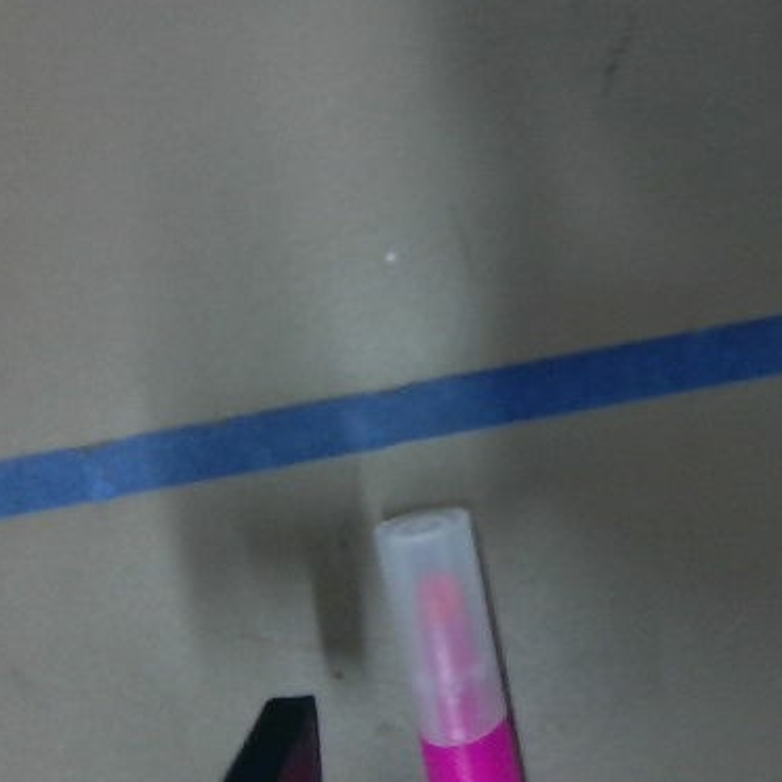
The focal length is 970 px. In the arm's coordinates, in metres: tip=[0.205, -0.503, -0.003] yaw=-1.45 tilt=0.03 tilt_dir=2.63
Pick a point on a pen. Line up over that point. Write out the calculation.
Pen: pixel (463, 696)
Spot straight below the gripper: (607, 687)
Error right in the image ≈ -0.025 m
Error up in the image ≈ 0.001 m
Image right, in the arm's axes = (cos(yaw), sin(yaw)) = (cos(-1.45), sin(-1.45)) = (0.121, -0.993)
Image up, in the arm's axes = (-sin(yaw), cos(yaw)) = (0.993, 0.121)
Move = error right × image right + error up × image up = -0.025 × (0.121, -0.993) + 0.001 × (0.993, 0.121) = (-0.002, 0.025) m
New position = tip + move = (0.205, -0.503) + (-0.002, 0.025) = (0.203, -0.478) m
Length of the move = √((-0.002)² + 0.025²) = 0.025 m
Lined up to begin with (within 0.02 m)? 0.025 ≥ 0.02, so no
